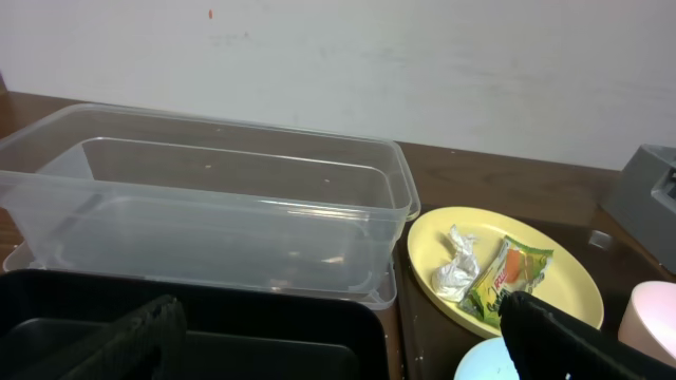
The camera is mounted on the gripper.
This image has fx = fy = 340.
Give the horizontal direction the light blue bowl @ (487,363) has to move in to be centred in the image. Left
Which way — left or right — should the gripper slide to avoid the pink bowl @ (646,334)? Left
Gripper stays still; the black tray @ (261,336) moves. Left or right in the image to align? Right
